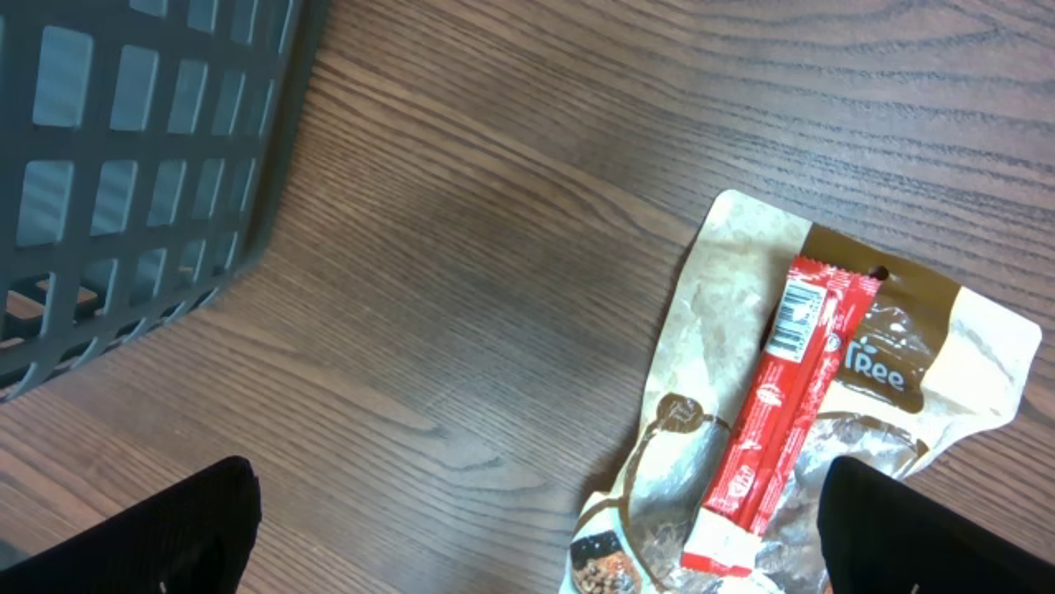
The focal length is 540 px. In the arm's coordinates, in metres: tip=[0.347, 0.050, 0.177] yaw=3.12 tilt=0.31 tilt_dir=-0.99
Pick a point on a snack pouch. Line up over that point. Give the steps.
Snack pouch: pixel (925, 388)
Going straight down, the gripper lands at: (592, 295)
Offset right in the image ≈ 0.147 m
Offset up in the image ≈ -0.030 m
Image right, in the arm's axes = (cos(yaw), sin(yaw)) = (cos(3.12), sin(3.12)) = (-1.000, 0.022)
Image up, in the arm's axes = (-sin(yaw), cos(yaw)) = (-0.022, -1.000)
Move = offset right × image right + offset up × image up = 0.147 × (-1.000, 0.022) + (-0.030) × (-0.022, -1.000) = (-0.146, 0.033) m
Goal = tip + move = (0.347, 0.050) + (-0.146, 0.033) = (0.201, 0.083) m
Length of the move = √((-0.146)² + 0.033²) = 0.150 m
Already lined up (within 0.02 m)? 0.150 ≥ 0.02, so no
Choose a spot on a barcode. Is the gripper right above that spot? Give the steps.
Barcode: pixel (803, 296)
Going straight down, the gripper lands at: (592, 295)
Offset right in the image ≈ 0.089 m
Offset up in the image ≈ 0.011 m
Image right, in the arm's axes = (cos(yaw), sin(yaw)) = (cos(3.12), sin(3.12)) = (-1.000, 0.022)
Image up, in the arm's axes = (-sin(yaw), cos(yaw)) = (-0.022, -1.000)
Move = offset right × image right + offset up × image up = 0.089 × (-1.000, 0.022) + 0.011 × (-0.022, -1.000) = (-0.089, -0.009) m
Goal = tip + move = (0.347, 0.050) + (-0.089, -0.009) = (0.258, 0.041) m
Length of the move = √((-0.089)² + (-0.009)²) = 0.089 m
Lined up (within 0.02 m)? 0.089 ≥ 0.02, so no
